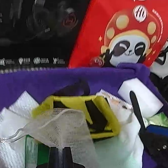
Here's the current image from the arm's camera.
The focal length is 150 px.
Q1. Does the surface at column 110, row 85 lie farther from the camera than the surface at column 34, row 51? Answer in JSON.
A1. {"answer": true}

Q2. Between the surface at column 34, row 51 and the surface at column 67, row 79, what's the distance in metres? Answer in JSON.
A2. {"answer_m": 0.073}

Q3. distance camera the surface at column 67, row 79
Give it in metres. Answer in JSON.
A3. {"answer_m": 0.237}

Q4. depth of the surface at column 28, row 52 relative to the surface at column 119, row 163, how much more
Give it in metres. Answer in JSON.
A4. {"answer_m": 0.082}

Q5. The surface at column 86, row 93 is how far from the camera in metres? Answer in JSON.
A5. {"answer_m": 0.218}

Q6. From the camera, how far is the surface at column 121, row 73 in metres? Answer in JSON.
A6. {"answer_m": 0.298}

